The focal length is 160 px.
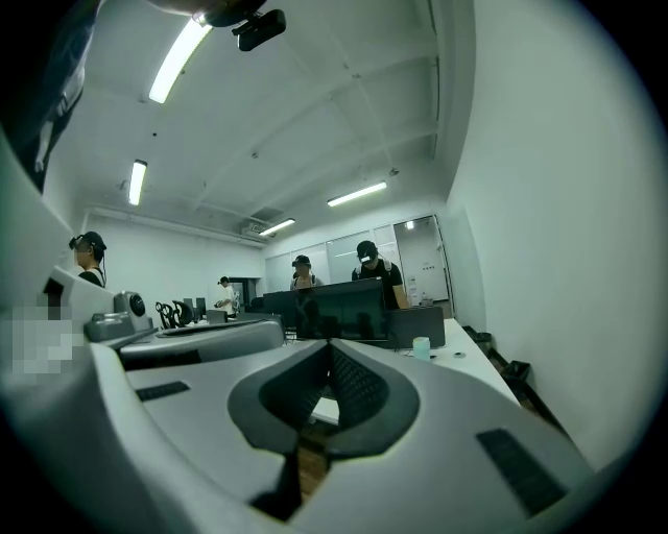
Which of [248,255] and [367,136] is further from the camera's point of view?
[248,255]

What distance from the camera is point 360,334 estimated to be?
83.2 centimetres

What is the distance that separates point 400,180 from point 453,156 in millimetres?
1264

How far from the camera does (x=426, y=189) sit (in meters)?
2.812

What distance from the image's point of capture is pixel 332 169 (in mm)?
2801

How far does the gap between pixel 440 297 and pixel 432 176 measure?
2.549 meters

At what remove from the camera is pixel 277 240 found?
187.95 inches

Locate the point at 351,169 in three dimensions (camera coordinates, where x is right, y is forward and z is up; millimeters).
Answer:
(385, 3093, 2034)

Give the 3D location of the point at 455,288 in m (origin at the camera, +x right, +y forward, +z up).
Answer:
(2.562, 2.805, -0.518)

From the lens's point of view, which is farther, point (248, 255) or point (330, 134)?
point (248, 255)

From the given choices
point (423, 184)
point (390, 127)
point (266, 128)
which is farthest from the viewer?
point (423, 184)

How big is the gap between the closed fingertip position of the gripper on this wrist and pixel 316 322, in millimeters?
926

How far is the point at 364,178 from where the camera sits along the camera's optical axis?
10.169ft

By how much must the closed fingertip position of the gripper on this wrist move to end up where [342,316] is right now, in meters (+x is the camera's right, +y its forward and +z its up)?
(0.063, 0.793, -0.258)

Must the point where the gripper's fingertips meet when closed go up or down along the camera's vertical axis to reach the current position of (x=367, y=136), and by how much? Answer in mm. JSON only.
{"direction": "up", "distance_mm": 2246}

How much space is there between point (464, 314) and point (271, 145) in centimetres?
458.9

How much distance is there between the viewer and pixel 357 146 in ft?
8.016

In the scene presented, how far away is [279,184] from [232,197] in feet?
4.234

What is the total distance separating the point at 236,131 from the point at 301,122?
99.6 centimetres

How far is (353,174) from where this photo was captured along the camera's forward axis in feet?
10.732

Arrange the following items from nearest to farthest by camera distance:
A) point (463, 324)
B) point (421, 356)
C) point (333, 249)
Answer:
point (421, 356) < point (463, 324) < point (333, 249)

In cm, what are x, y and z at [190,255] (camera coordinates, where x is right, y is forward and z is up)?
(-378.5, 333.7, 23.2)

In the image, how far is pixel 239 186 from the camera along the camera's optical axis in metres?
3.023

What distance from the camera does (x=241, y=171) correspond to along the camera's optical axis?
103.39 inches

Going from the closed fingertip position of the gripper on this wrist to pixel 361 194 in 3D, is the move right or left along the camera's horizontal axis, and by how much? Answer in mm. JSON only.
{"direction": "right", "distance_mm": 524}

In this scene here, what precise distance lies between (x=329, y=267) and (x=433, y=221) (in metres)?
2.551

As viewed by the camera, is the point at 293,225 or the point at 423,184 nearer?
the point at 423,184
